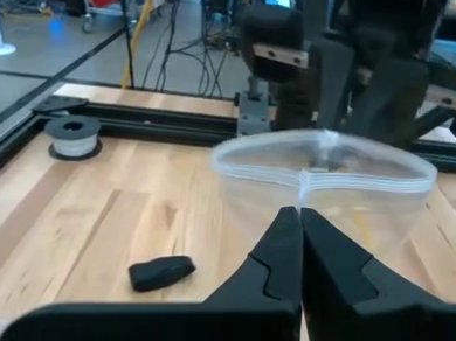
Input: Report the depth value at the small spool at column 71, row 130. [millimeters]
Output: 498mm.
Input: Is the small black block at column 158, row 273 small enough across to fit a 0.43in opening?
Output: Nope.
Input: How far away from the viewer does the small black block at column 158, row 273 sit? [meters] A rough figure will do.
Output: 0.33m.
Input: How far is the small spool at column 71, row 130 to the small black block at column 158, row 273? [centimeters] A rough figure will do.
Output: 27cm.
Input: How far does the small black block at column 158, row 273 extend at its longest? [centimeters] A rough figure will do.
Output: 5cm.
